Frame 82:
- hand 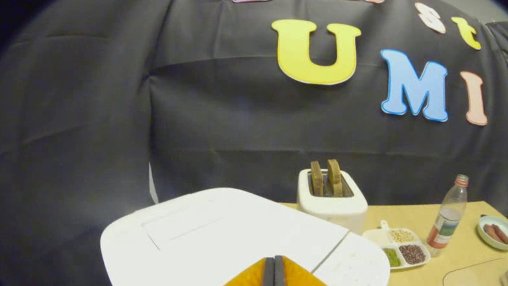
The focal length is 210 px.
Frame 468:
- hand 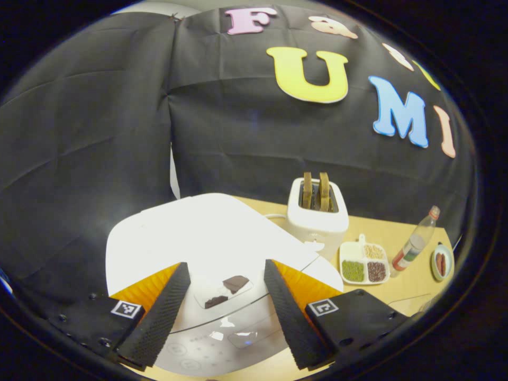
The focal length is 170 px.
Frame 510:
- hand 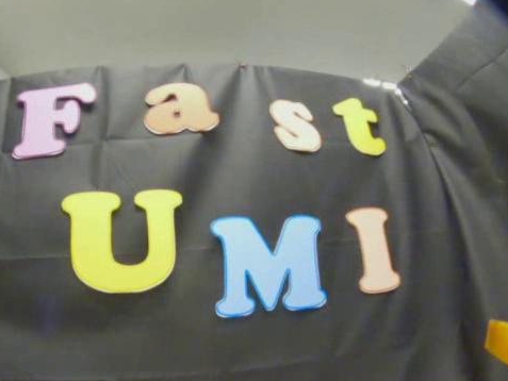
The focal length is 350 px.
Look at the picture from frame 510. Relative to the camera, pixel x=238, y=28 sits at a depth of 102.9 inches.
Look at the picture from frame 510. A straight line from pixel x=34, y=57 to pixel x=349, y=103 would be 108.7 inches long.
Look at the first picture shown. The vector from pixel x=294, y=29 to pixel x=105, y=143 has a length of 34.0 inches.
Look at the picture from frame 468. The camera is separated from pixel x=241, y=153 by 28.5 inches.
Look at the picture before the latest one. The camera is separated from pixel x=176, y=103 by 26.9 inches.
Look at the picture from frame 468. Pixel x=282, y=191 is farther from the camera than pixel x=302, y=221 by 17.5 inches.
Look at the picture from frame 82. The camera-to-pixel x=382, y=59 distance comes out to 24.8 inches.
